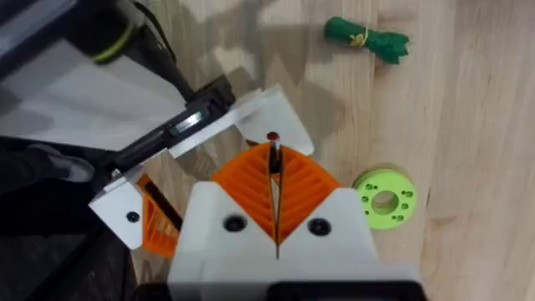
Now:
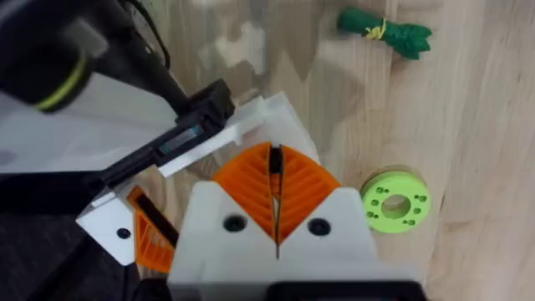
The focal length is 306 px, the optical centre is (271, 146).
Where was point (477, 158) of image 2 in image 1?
[457, 155]
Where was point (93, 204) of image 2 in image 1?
[105, 189]
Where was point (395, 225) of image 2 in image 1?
[385, 221]
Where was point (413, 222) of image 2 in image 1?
[401, 218]
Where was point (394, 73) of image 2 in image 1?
[378, 77]
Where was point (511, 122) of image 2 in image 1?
[485, 121]
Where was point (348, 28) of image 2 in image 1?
[334, 35]
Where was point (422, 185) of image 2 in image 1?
[408, 181]
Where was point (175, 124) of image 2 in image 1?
[184, 109]
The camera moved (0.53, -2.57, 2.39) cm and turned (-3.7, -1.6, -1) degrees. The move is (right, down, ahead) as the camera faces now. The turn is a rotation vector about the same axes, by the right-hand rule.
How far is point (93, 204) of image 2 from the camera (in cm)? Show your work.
Same point in image 1: (105, 189)
Lens distortion: small
Without the rotation = (105, 189) rotated by (3.7, 1.6, 1) degrees = (116, 166)
Disparity in y = 166 - 204 = -38 px
Pixels from centre = 166 - 146 = 20 px
Depth = (focal length · move down - pixels from centre · move ahead) / disparity = (306 · (-2.57) - 20 · 2.39) / (-38) = (-786.42 - 47.8) / (-38) = -834.22 / (-38) = 22.0 cm
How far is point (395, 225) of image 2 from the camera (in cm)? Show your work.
Same point in image 1: (385, 221)
Lens distortion: small
Without the rotation = (385, 221) rotated by (3.7, 1.6, 1) degrees = (392, 203)
Disparity in y = 203 - 225 = -22 px
Pixels from centre = 203 - 146 = 57 px
Depth = (focal length · move down - pixels from centre · move ahead) / disparity = (306 · (-2.57) - 57 · 2.39) / (-22) = (-786.42 - 136.23) / (-22) = -922.65 / (-22) = 41.9 cm
